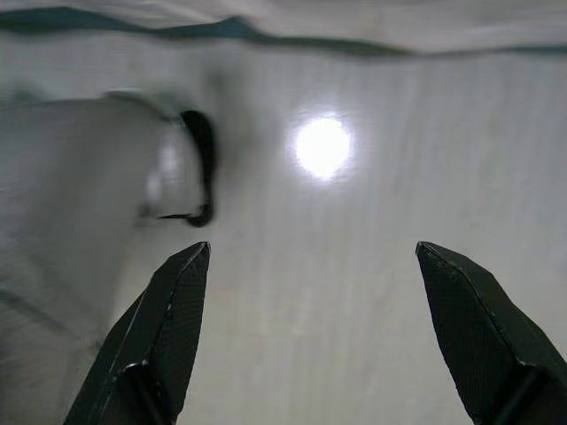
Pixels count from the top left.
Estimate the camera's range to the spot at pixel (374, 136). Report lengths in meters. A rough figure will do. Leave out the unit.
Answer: 0.59
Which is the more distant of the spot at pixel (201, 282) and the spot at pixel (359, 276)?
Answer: spot at pixel (359, 276)
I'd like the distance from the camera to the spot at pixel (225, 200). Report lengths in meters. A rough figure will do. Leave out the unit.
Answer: 0.61
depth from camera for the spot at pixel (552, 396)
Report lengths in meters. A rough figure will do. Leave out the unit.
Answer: 0.07
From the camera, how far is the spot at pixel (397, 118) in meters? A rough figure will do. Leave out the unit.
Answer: 0.59
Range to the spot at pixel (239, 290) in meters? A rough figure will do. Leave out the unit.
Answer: 0.67
